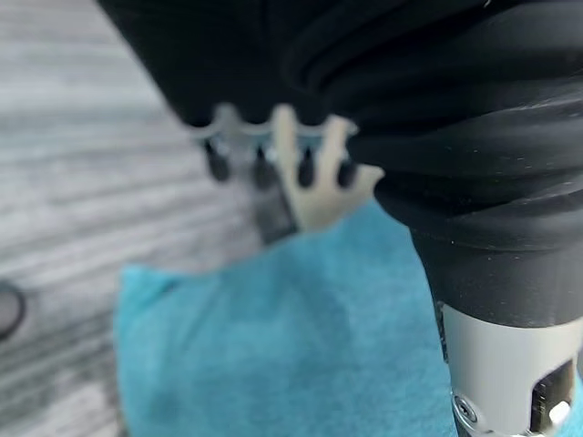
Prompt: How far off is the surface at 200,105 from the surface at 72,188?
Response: about 0.379 meters

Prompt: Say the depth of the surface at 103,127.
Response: about 0.420 meters

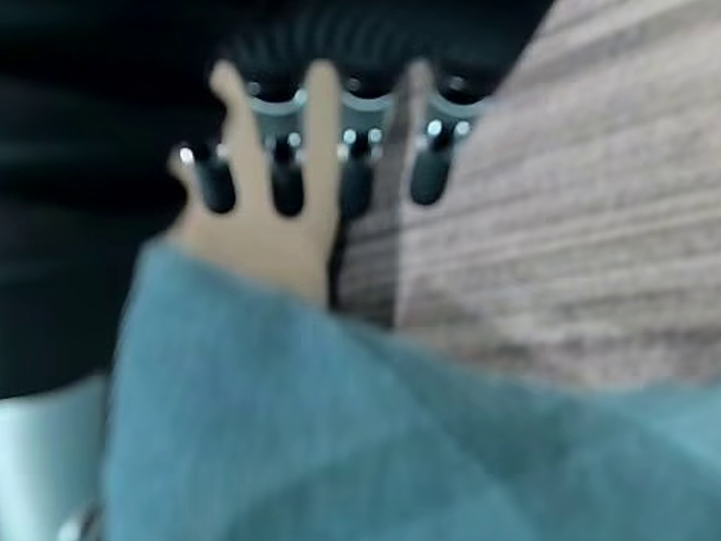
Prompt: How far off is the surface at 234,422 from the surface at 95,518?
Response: about 0.036 meters

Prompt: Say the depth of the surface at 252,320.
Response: about 0.131 meters

